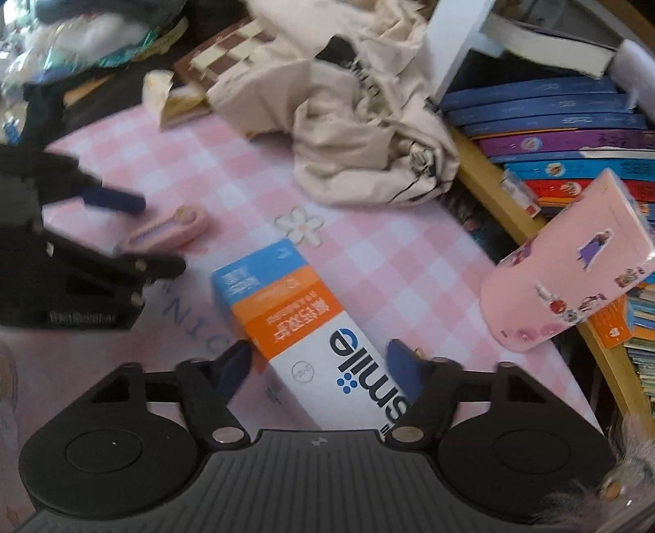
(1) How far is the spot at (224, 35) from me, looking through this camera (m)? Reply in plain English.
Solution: Depth: 0.263 m.
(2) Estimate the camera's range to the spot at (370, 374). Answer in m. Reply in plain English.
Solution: 0.152 m.
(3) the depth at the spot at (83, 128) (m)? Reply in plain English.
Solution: 0.240 m or so.
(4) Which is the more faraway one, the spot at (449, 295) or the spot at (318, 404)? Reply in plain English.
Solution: The spot at (449, 295) is farther.
